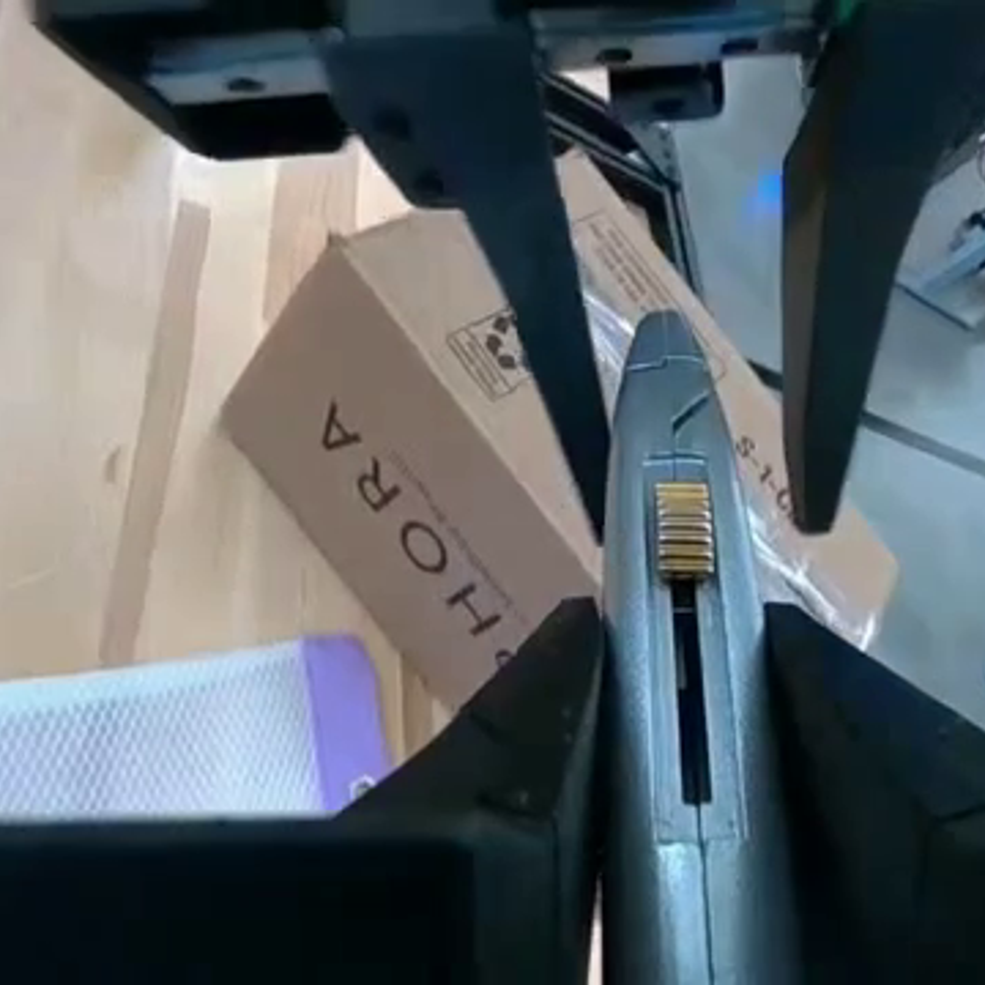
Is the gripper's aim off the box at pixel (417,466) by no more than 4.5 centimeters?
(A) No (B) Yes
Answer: A
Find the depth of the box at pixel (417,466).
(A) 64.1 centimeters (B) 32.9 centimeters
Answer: B
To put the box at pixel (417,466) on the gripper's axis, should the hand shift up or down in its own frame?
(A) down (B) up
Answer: A
